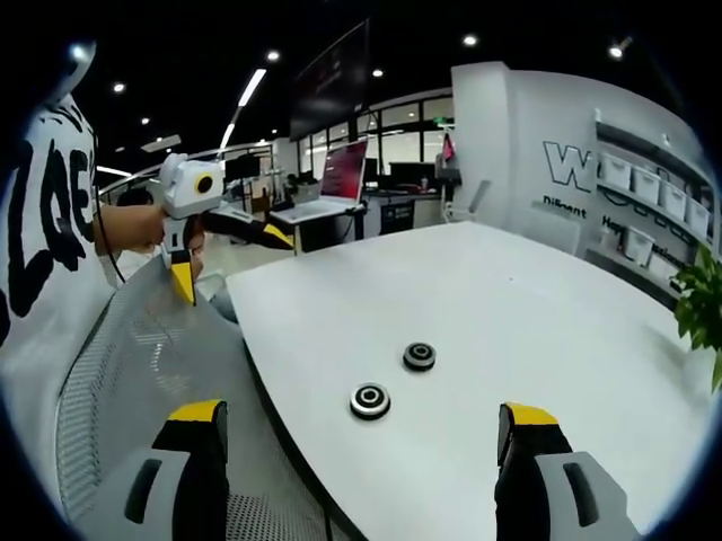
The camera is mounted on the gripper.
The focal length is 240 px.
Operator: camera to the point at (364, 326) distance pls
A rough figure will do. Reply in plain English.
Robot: Relative to the camera, the point at (364, 326) sits at a depth of 15 inches.
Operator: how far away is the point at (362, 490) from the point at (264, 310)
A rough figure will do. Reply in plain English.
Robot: Taking depth into account, the point at (264, 310) and the point at (362, 490) are 14 inches apart.
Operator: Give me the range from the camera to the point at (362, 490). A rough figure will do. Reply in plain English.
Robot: From where the picture was taken, the point at (362, 490) is about 6 inches away.
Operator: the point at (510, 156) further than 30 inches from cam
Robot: yes
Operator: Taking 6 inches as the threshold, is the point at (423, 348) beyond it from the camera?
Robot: yes
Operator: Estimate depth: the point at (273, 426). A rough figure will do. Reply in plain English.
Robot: The point at (273, 426) has a depth from the camera of 9 inches.
